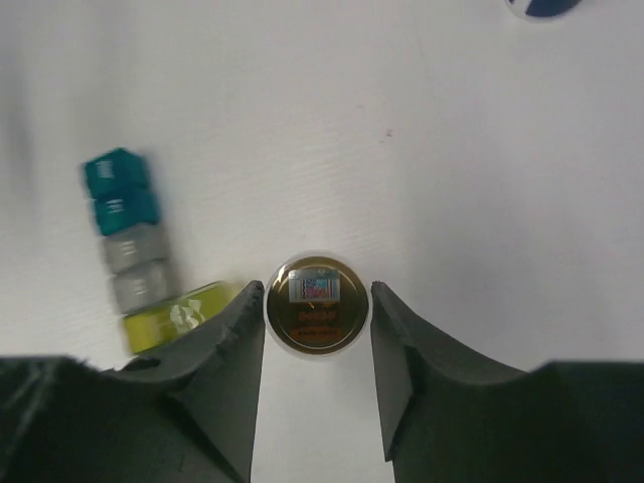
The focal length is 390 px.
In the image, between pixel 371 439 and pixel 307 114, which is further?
pixel 307 114

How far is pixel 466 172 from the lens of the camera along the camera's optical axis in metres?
0.254

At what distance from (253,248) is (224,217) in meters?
0.031

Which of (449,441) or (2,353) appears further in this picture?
(2,353)

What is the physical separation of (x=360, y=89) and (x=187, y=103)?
0.130 metres

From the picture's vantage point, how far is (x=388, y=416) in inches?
4.39

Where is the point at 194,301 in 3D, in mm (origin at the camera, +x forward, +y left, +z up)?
(255, 84, -37)

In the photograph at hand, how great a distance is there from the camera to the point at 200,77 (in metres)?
0.293

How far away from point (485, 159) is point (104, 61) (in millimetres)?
299

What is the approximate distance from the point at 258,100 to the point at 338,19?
81 millimetres

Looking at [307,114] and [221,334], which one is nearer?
[221,334]

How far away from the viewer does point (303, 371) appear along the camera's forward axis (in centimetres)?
26.3

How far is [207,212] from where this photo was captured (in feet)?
0.930

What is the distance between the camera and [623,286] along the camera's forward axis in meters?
0.233

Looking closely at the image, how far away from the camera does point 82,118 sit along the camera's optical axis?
309mm

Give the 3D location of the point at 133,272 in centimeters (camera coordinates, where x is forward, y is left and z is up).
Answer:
(26.6, 13.0, -1.9)

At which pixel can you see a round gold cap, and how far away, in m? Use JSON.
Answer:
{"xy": [317, 304], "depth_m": 0.138}

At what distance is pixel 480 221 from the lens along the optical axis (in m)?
0.250
